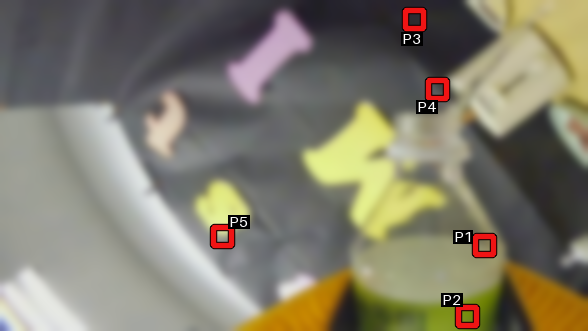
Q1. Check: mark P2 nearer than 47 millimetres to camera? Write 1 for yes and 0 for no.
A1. 0

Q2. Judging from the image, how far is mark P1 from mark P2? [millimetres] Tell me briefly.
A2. About 32 millimetres, straight-line.

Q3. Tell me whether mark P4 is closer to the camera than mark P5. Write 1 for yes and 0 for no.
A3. 1

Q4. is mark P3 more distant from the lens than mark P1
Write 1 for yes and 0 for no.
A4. 1

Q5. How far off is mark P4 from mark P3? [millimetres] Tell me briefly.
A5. Just about 206 millimetres.

